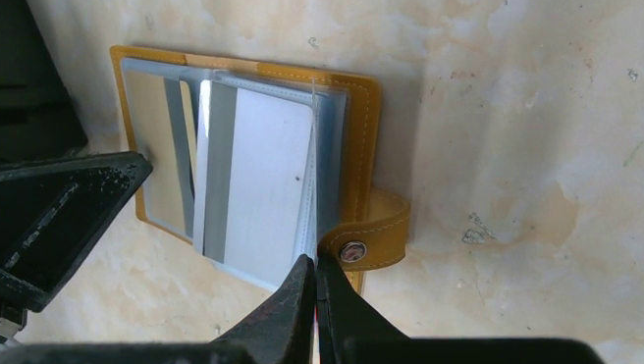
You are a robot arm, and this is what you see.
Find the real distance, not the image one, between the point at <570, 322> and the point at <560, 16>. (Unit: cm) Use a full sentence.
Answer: The segment joining the point at <570, 322> and the point at <560, 16> has a length of 9.7 centimetres.
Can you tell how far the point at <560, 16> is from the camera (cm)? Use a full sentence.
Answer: From where the picture was taken, the point at <560, 16> is about 12.2 centimetres away.
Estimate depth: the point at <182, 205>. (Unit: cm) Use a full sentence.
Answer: The point at <182, 205> is at a depth of 23.2 centimetres.
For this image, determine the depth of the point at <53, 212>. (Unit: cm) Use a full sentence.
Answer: Along the camera's viewing axis, the point at <53, 212> is 20.0 centimetres out.
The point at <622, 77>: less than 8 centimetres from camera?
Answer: No
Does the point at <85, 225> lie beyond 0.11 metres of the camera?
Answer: Yes
